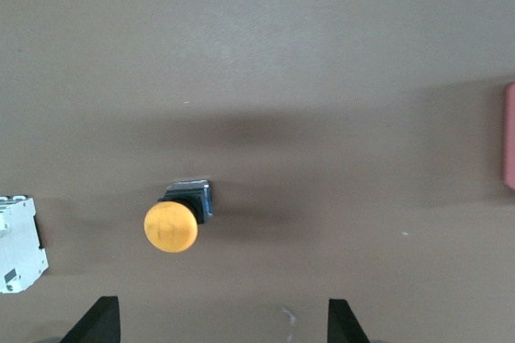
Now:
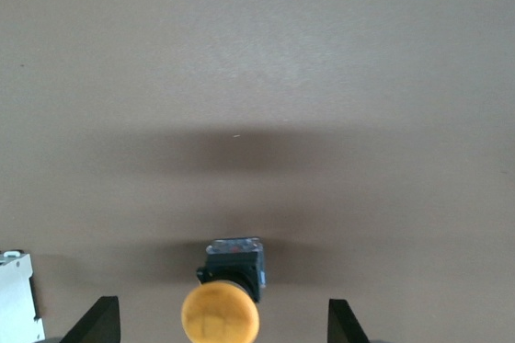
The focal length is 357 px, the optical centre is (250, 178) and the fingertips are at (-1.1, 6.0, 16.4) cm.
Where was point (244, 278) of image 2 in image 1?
[190, 203]
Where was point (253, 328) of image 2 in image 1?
[193, 232]
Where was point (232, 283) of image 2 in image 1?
[179, 203]
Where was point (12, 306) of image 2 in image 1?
[22, 235]
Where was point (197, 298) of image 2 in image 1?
[153, 212]
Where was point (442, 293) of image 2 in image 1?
[348, 220]
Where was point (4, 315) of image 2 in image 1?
[17, 240]
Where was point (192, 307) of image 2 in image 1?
[150, 218]
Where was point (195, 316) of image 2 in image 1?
[153, 225]
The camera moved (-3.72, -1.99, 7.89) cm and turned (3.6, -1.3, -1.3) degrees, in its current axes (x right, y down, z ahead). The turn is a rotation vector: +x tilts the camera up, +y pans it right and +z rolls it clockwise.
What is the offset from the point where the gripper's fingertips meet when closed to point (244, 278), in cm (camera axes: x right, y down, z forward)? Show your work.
In image 1: (190, 203)
Lens distortion: small
Without the rotation = (190, 203) rotated by (-3.6, 1.3, 1.3) degrees = (197, 224)
Shift in y = 224 - 278 = -54 px
Pixels from centre = 224 - 178 = 46 px
Depth = (focal length * move down - pixels from centre * move ahead) / shift = (357 * (-1.99) - 46 * 7.89) / (-54) = (-710.43 - 362.94) / (-54) = -1073.37 / (-54) = 19.9 cm
Right of the camera = (x - centre x) * depth / focal length = (244 - 250) * 19.9 / 357 = -0.3 cm
Down from the camera = (y - centre y) * depth / focal length = (278 - 178) * 19.9 / 357 = 5.6 cm
From the fingertips = (right, down, depth) - fingertips = (-0.3, 5.6, 19.9) - (-1.1, 6.0, 16.4) = (0.8, -0.4, 3.5) cm
Between the fingers? no
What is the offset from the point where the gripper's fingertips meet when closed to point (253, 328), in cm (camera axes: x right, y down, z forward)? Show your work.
In image 1: (193, 232)
Lens distortion: small
Without the rotation = (193, 232) rotated by (-3.6, 1.3, 1.3) degrees = (199, 254)
Shift in y = 254 - 328 = -74 px
Pixels from centre = 254 - 178 = 76 px
Depth = (focal length * move down - pixels from centre * move ahead) / shift = (357 * (-1.99) - 76 * 7.89) / (-74) = (-710.43 - 599.64) / (-74) = -1310.07 / (-74) = 17.7 cm
Right of the camera = (x - centre x) * depth / focal length = (253 - 250) * 17.7 / 357 = 0.1 cm
Down from the camera = (y - centre y) * depth / focal length = (328 - 178) * 17.7 / 357 = 7.4 cm
From the fingertips = (right, down, depth) - fingertips = (0.1, 7.4, 17.7) - (-1.1, 6.0, 16.4) = (1.2, 1.4, 1.3) cm
Between the fingers? maybe
